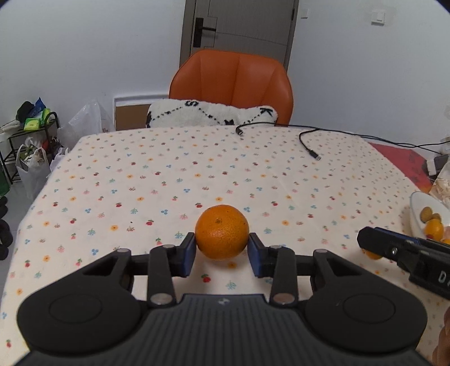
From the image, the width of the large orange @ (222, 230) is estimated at 39 millimeters.
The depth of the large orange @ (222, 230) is 139 millimeters.
